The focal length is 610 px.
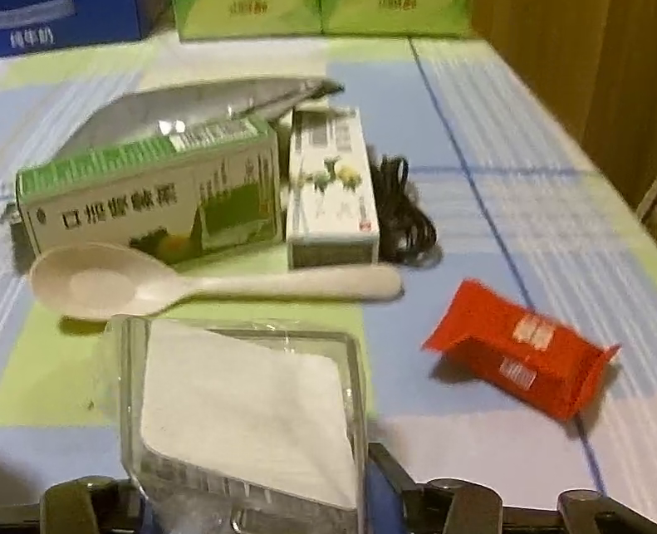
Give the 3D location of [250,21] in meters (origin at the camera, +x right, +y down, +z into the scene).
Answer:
(-0.064, -0.215, 0.510)

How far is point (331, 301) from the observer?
0.853ft

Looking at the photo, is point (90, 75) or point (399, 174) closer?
point (399, 174)

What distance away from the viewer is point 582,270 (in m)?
0.28

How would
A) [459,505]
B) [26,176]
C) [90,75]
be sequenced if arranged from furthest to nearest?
[90,75]
[26,176]
[459,505]

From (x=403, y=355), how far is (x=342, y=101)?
0.763 feet

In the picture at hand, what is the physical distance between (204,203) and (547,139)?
0.772 ft

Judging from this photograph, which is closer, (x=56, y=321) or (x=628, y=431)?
(x=628, y=431)

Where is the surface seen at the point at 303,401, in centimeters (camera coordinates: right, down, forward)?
(-0.5, 2.9, 13.0)

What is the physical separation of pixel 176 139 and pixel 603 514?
9.05 inches

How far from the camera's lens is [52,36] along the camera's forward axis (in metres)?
0.52

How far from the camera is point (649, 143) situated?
2.830ft

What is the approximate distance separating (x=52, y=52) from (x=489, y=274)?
46.3cm

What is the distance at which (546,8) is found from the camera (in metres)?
0.73

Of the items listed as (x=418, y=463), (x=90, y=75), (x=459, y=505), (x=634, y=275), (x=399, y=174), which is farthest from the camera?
(x=90, y=75)

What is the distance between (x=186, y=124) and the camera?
289 millimetres

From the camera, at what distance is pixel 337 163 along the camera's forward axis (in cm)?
29.9

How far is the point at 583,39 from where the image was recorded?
29.86 inches

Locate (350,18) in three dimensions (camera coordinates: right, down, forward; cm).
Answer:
(2.2, -21.5, 51.0)

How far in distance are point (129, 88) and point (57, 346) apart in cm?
27.1

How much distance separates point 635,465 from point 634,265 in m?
0.12

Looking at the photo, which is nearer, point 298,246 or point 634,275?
point 298,246

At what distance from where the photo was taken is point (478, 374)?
22.8 cm
